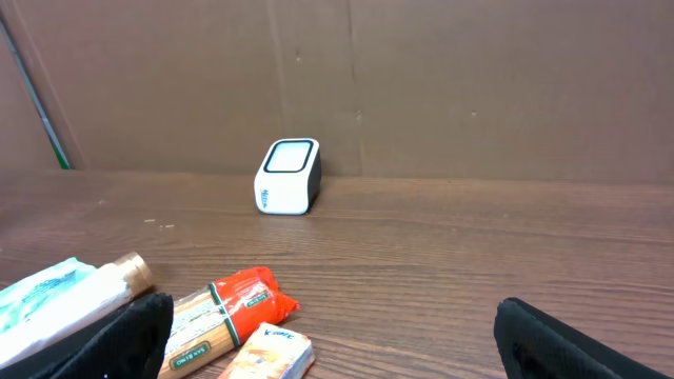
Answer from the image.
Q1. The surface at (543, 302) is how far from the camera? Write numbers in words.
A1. thirty-three centimetres

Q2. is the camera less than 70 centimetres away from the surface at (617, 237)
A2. yes

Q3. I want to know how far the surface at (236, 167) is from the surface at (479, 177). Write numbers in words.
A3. fifty centimetres

